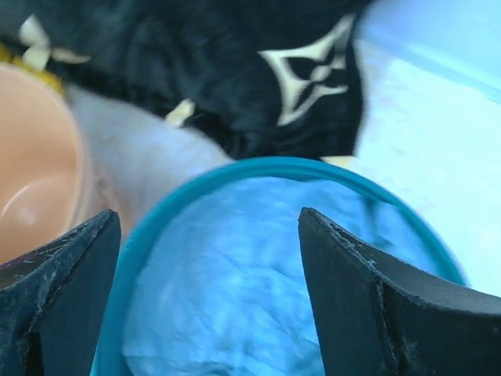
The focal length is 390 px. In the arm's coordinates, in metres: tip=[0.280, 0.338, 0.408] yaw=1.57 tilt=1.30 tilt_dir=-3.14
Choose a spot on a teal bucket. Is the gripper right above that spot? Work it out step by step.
Teal bucket: pixel (300, 169)
Going straight down, the gripper lands at: (215, 281)
Error right in the picture ≈ 0.062 m
Error up in the picture ≈ 0.069 m
Picture right, in the arm's axes = (cos(yaw), sin(yaw)) = (cos(1.57), sin(1.57)) = (0.001, 1.000)
Picture up, in the arm's axes = (-sin(yaw), cos(yaw)) = (-1.000, 0.001)
Move = error right · picture right + error up · picture up = 0.062 · (0.001, 1.000) + 0.069 · (-1.000, 0.001) = (-0.069, 0.062) m
Target = tip + move = (0.280, 0.338) + (-0.069, 0.062) = (0.211, 0.400) m
Length of the move = √((-0.069)² + 0.062²) = 0.093 m
Lined up (within 0.02 m)? 0.093 ≥ 0.02, so no
